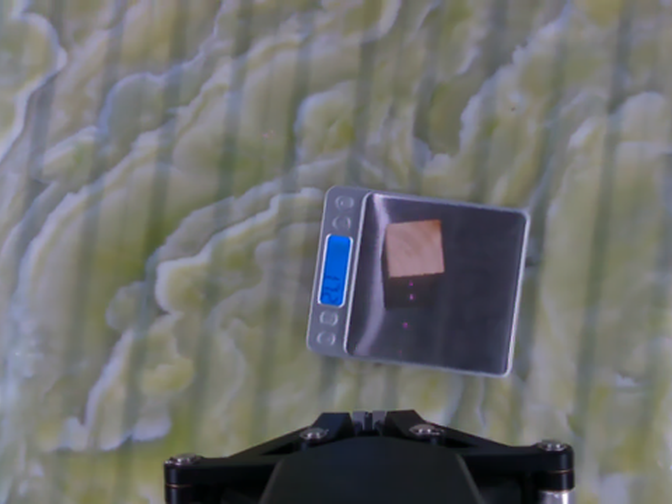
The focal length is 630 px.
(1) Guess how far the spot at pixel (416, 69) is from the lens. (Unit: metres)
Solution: The camera is 0.40 metres from the spot at pixel (416, 69).
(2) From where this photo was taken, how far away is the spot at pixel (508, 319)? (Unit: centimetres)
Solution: The camera is 38 centimetres from the spot at pixel (508, 319).
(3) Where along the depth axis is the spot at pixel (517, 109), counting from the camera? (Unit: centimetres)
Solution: Close to 40 centimetres.
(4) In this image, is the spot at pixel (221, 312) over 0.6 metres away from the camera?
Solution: No
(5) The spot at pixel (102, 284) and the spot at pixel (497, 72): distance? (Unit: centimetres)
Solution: About 28 centimetres apart.
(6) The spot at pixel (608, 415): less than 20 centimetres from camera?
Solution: No
